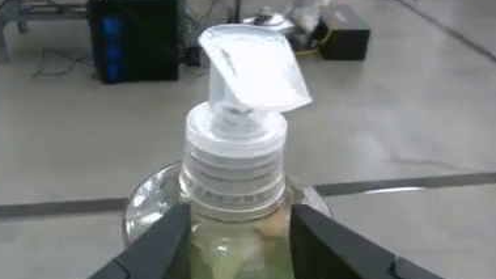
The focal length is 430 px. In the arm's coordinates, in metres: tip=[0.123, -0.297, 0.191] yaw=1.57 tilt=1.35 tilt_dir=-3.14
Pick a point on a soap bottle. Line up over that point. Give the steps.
Soap bottle: pixel (236, 248)
Spot straight below the gripper: (251, 225)
Error right in the image ≈ -0.005 m
Error up in the image ≈ -0.005 m
Image right, in the arm's axes = (cos(yaw), sin(yaw)) = (cos(1.57), sin(1.57)) = (0.001, 1.000)
Image up, in the arm's axes = (-sin(yaw), cos(yaw)) = (-1.000, 0.001)
Move = error right · image right + error up · image up = -0.005 · (0.001, 1.000) + (-0.005) · (-1.000, 0.001) = (0.005, -0.005) m
New position = tip + move = (0.123, -0.297) + (0.005, -0.005) = (0.128, -0.302) m
Distance to move = √(0.005² + (-0.005)²) = 0.007 m
Lined up to begin with (within 0.02 m)? 0.007 < 0.02, so yes
